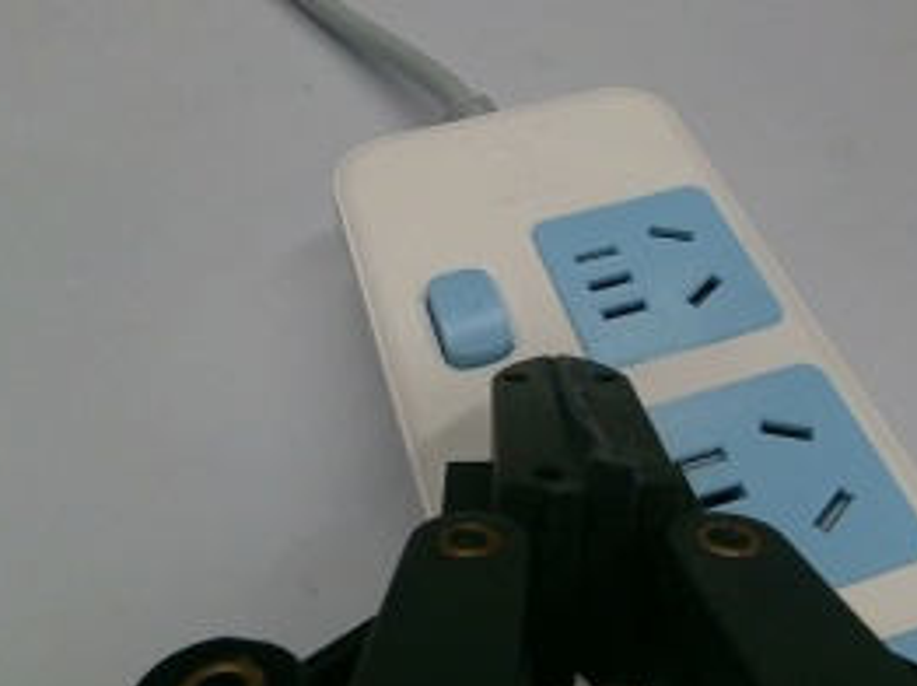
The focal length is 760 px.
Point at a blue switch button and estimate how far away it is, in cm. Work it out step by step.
Position in the image: (467, 316)
Edges: (434, 330), (500, 307)
Span in pixels = √((500 - 434)² + (330 - 307)²) = 70 px
Real span ≈ 1.2 cm
Distance from the camera = focal length × real span / span in pixels = 760 × 1.2 / 70 = 13.0 cm
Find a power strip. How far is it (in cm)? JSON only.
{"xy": [582, 299], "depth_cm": 12.8}
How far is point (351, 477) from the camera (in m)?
0.14
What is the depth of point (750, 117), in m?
0.20
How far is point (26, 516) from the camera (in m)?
0.14
